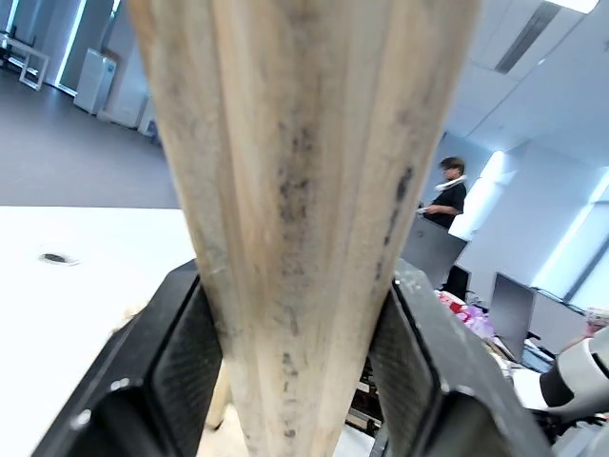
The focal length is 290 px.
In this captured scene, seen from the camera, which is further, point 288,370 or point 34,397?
point 34,397

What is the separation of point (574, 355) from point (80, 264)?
0.63 m

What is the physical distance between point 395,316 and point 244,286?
3.4 cm

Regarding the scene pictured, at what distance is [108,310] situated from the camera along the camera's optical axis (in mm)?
340

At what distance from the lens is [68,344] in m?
0.28

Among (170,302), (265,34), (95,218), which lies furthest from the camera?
(95,218)

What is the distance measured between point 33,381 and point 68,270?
0.18 meters

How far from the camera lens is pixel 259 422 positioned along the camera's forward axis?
93 millimetres

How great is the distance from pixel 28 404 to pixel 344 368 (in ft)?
0.90

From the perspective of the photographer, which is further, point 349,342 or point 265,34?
point 349,342

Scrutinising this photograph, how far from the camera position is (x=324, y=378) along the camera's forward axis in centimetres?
7.9

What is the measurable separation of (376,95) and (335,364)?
0.06 metres

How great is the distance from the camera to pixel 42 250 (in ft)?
1.24

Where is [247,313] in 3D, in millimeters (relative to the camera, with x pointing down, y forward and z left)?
(16, 66, 13)

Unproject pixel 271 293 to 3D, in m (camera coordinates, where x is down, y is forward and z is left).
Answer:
(0.011, 0.062, 0.007)

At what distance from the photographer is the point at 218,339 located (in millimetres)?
77

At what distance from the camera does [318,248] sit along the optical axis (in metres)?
0.06

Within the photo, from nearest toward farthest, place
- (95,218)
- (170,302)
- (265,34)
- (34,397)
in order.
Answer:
(265,34)
(170,302)
(34,397)
(95,218)

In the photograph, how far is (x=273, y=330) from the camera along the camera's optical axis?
0.222 feet

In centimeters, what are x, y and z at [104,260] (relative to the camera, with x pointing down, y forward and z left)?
(2.5, 42.2, 29.2)

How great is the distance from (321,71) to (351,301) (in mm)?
45

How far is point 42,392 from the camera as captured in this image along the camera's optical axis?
228 millimetres

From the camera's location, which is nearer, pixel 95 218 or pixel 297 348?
pixel 297 348
